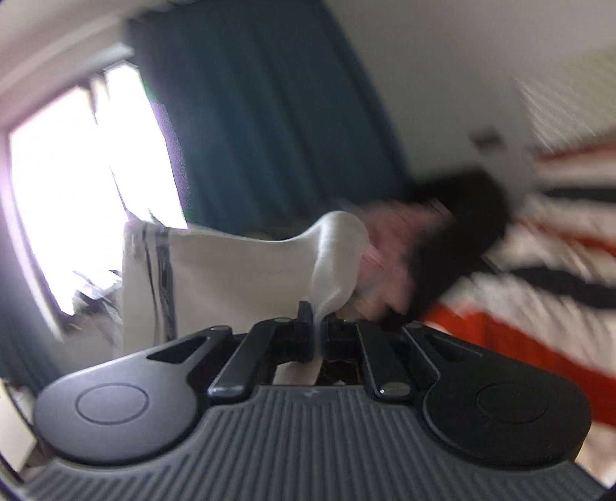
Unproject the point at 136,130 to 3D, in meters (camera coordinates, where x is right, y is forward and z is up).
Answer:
(-1.089, 1.423, 0.695)

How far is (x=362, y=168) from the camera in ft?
5.635

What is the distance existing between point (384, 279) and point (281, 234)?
570 millimetres

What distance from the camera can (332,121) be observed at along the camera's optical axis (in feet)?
5.388

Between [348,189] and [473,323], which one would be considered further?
[348,189]

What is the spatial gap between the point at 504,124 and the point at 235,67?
4.880 ft

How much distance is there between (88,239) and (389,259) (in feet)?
5.598

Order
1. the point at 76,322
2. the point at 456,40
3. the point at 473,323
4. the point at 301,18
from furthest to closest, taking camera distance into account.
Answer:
the point at 301,18 > the point at 76,322 > the point at 456,40 > the point at 473,323

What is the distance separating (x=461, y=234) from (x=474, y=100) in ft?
2.287

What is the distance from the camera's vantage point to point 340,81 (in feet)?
5.373

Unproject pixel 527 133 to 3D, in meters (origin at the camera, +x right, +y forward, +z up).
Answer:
(0.949, 0.941, 0.484)

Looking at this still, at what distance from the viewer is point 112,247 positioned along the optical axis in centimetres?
143.0

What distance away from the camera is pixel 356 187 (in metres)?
1.712

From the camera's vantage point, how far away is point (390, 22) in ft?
4.137

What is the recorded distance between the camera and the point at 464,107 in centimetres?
119.6

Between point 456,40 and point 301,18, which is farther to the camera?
point 301,18

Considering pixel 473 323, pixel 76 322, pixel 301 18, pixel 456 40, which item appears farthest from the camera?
pixel 301 18

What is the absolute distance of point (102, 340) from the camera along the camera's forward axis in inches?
50.17

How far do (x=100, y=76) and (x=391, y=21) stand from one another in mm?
1917

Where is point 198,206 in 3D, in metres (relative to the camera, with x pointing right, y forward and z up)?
(-0.599, 1.400, 0.191)

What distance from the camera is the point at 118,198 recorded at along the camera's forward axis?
1427mm

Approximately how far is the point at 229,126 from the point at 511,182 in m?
1.513
